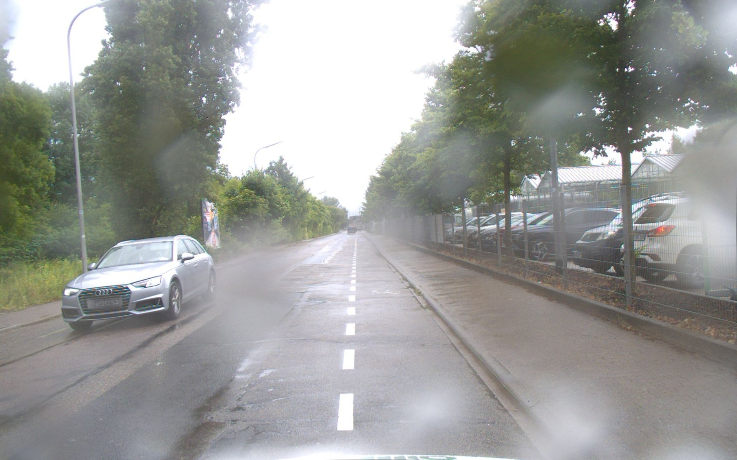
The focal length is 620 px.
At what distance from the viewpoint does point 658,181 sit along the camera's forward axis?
24.3 ft

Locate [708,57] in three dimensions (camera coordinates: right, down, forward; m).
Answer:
(4.54, -2.20, 8.44)

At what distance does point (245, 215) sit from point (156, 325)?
39.5m

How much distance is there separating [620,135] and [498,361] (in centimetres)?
478

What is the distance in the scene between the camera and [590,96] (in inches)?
366

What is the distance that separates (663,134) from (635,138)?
440 millimetres

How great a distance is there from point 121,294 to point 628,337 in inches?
318

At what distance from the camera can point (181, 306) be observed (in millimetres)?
11193

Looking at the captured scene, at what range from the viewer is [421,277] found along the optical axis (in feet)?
54.2

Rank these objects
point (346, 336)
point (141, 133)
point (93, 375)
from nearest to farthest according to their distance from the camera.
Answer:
point (346, 336) → point (93, 375) → point (141, 133)

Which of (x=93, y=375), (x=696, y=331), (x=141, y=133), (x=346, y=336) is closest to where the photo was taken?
(x=696, y=331)

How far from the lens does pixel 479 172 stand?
19.1m

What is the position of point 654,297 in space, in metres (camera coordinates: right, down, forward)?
(4.04, 0.98, 8.94)

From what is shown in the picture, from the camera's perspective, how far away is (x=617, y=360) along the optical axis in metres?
6.16

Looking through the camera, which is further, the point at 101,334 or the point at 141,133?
the point at 141,133

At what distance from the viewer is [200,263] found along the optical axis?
502 inches

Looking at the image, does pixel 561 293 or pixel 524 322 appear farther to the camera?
pixel 561 293

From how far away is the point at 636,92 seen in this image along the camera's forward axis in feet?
33.6

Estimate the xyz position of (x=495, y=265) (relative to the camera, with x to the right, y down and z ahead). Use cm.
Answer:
(321, 100, 1641)

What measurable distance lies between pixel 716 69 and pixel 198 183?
2939 cm

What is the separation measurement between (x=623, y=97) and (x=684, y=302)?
3.04 meters

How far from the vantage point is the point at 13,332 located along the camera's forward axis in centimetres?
1213
